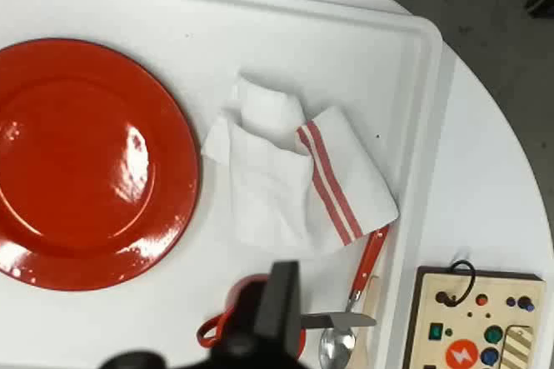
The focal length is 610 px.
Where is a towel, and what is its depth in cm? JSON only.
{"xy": [311, 198], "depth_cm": 61.8}
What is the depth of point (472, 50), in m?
1.34
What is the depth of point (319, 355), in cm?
71.9
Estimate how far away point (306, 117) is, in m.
0.65
